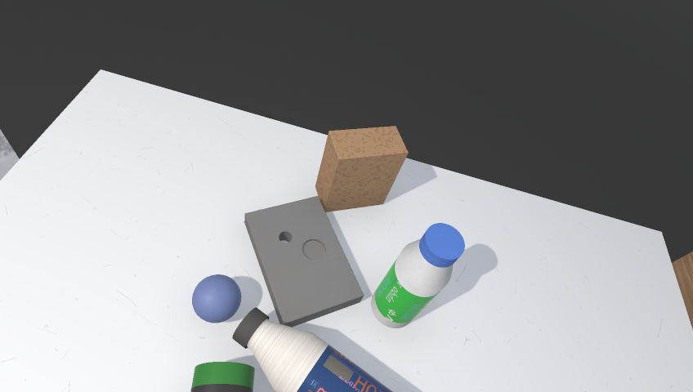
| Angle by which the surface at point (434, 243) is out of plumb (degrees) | 90 |
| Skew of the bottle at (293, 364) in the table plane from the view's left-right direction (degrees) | 33 |
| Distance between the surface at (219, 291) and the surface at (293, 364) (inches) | 3.3 |
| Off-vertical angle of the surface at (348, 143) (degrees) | 90 |
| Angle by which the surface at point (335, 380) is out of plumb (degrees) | 89 |
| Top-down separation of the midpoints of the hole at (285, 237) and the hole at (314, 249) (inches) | 1.2 |
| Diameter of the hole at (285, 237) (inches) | 0.5 |
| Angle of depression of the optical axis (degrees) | 53 |
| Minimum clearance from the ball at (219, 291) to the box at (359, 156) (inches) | 4.9 |
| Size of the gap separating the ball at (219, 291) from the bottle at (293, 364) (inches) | 0.5 |
